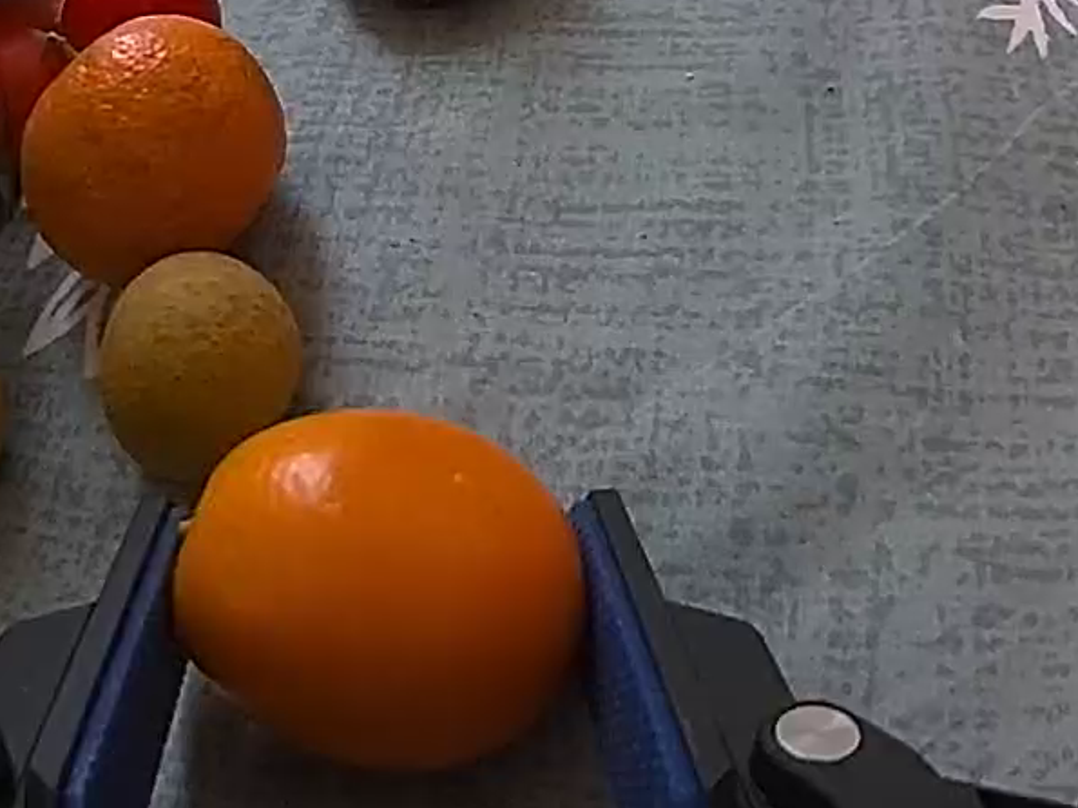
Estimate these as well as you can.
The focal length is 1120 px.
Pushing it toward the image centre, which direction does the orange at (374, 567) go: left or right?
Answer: Right
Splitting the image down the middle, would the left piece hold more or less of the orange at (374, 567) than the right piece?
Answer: More
